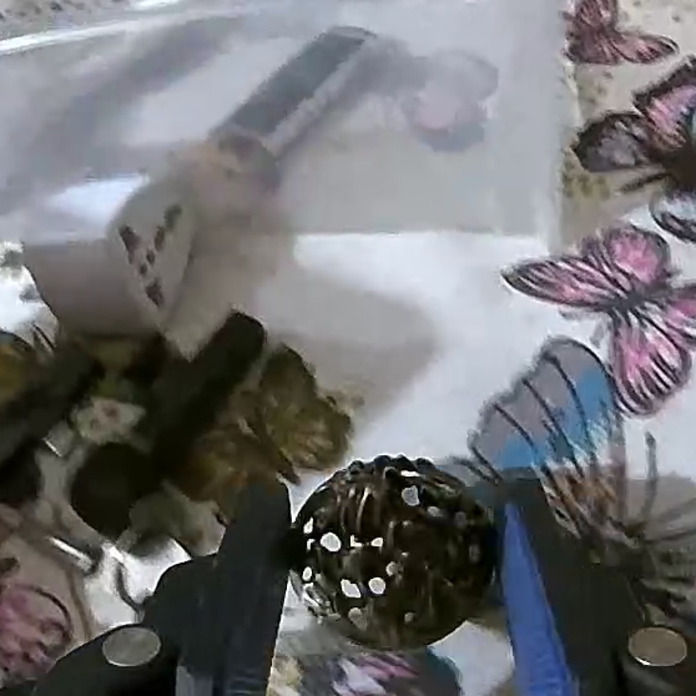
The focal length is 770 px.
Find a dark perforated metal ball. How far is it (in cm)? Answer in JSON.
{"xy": [394, 549], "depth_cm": 10.3}
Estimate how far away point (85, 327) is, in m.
0.191
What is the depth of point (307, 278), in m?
0.198
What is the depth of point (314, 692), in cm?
12.8
